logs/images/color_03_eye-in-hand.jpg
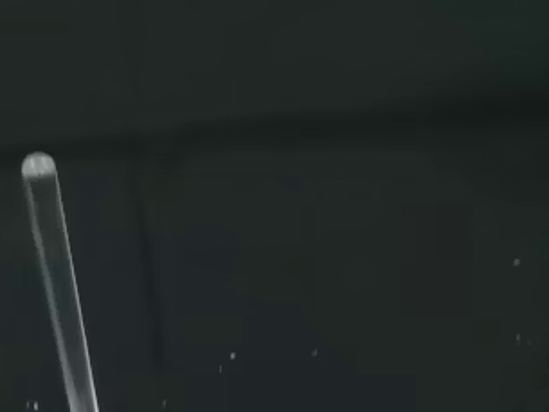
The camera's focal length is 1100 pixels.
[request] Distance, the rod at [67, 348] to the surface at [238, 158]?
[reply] 11.8 in
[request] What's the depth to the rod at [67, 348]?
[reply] 11.6 in
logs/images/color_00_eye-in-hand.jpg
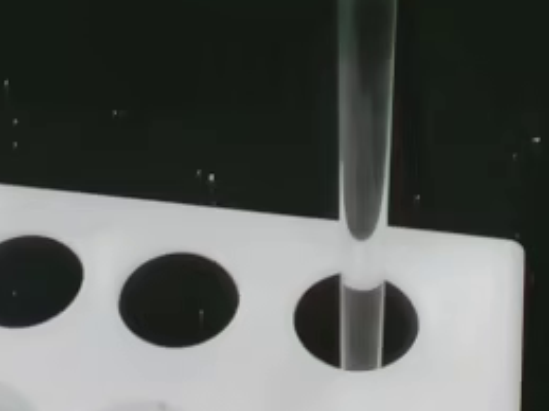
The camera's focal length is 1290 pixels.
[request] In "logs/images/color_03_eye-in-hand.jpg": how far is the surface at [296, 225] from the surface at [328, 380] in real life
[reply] 3.5 in
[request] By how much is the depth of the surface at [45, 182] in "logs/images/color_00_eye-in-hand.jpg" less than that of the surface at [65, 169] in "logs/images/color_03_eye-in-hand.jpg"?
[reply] 8.5 in
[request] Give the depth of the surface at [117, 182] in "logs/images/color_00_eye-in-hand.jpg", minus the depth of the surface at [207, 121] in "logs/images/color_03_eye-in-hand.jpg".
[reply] -9.6 in
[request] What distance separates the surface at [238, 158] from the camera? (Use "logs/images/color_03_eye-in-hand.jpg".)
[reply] 23.0 in
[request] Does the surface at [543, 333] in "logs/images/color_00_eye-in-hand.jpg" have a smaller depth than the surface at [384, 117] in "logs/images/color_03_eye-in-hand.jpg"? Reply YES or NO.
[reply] YES
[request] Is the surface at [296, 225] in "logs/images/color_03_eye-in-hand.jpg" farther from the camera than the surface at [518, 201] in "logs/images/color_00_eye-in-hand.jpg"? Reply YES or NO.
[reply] YES
